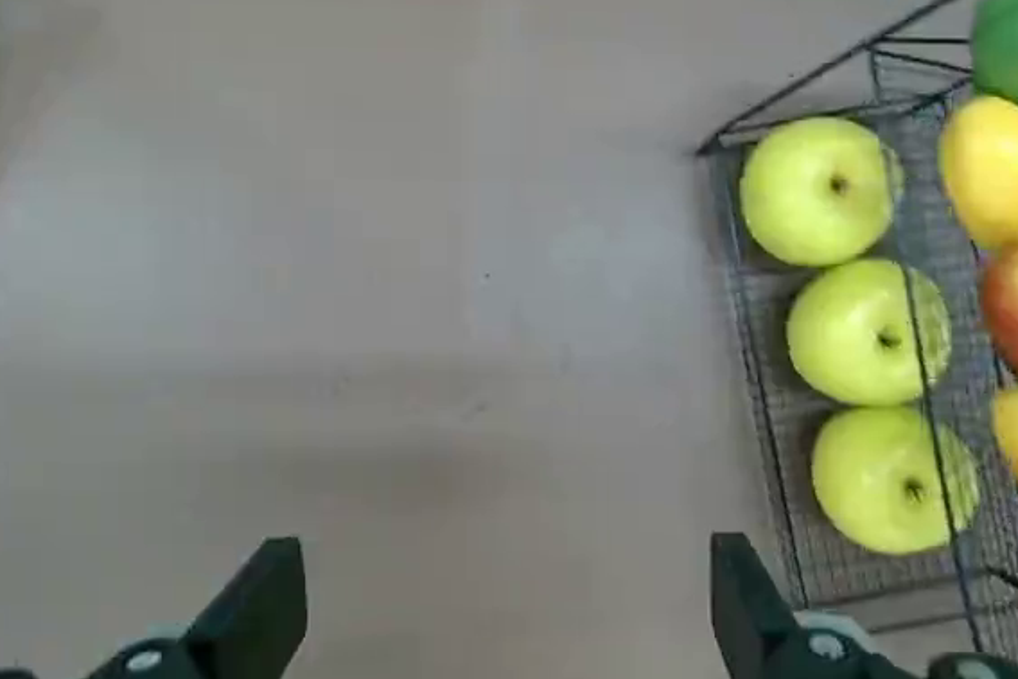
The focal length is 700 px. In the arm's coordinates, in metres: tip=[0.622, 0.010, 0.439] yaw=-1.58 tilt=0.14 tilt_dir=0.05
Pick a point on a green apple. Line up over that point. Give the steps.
Green apple: at (850, 320)
Spot straight below the gripper: (549, 374)
Gap right in the image ≈ 0.216 m
Gap up in the image ≈ 0.044 m
Image right, in the arm's axes = (cos(yaw), sin(yaw)) = (cos(-1.58), sin(-1.58)) = (-0.009, -1.000)
Image up, in the arm's axes = (-sin(yaw), cos(yaw)) = (1.000, -0.009)
Move = gap right × image right + gap up × image up = 0.216 × (-0.009, -1.000) + 0.044 × (1.000, -0.009) = (0.042, -0.216) m
Goal = tip + move = (0.622, 0.010) + (0.042, -0.216) = (0.664, -0.206) m
Distance to move = √(0.042² + (-0.216)²) = 0.220 m
Lined up already (within 0.02 m)? 0.220 ≥ 0.02, so no
